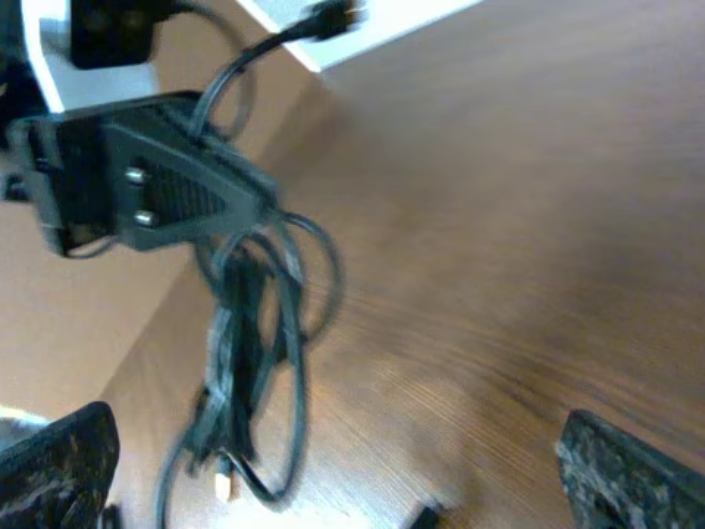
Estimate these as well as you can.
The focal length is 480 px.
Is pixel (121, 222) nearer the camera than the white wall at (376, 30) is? Yes.
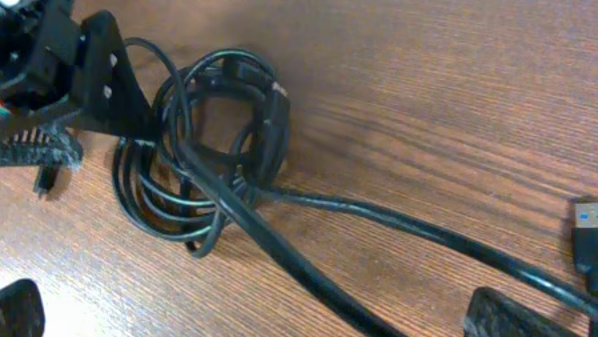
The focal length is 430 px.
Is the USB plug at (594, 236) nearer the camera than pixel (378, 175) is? Yes.
